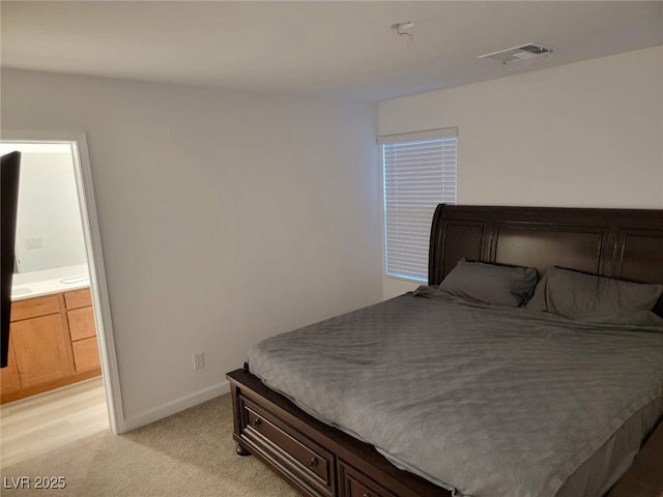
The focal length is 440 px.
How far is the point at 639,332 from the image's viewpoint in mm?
2467

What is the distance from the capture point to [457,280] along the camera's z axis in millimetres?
3367

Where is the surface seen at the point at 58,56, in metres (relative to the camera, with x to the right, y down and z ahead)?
(-1.39, -0.98, 2.22)

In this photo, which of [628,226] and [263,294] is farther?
[263,294]

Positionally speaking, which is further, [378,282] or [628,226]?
[378,282]

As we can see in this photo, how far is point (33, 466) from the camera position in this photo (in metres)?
2.68

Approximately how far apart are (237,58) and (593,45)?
2.03 metres

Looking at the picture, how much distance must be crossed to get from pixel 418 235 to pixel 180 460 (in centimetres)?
268

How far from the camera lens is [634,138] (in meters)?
2.77

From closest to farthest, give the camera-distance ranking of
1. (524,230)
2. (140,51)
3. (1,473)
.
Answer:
(140,51)
(1,473)
(524,230)

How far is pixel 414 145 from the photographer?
4039 mm

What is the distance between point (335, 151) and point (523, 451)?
3.00 meters

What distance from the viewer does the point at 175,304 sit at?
10.4 feet

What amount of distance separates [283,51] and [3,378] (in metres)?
3.29

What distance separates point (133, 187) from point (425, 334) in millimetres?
2120

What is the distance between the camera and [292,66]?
8.70 ft

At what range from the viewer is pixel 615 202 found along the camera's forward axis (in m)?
2.90

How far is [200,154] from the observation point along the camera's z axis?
3.16 metres

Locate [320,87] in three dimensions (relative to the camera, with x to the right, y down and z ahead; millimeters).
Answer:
(-83, -1223, 3314)

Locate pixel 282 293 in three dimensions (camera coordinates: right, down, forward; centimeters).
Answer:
(-42, 39, 375)

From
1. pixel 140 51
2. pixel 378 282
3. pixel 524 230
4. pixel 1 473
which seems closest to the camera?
pixel 140 51

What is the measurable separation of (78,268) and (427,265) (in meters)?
3.32
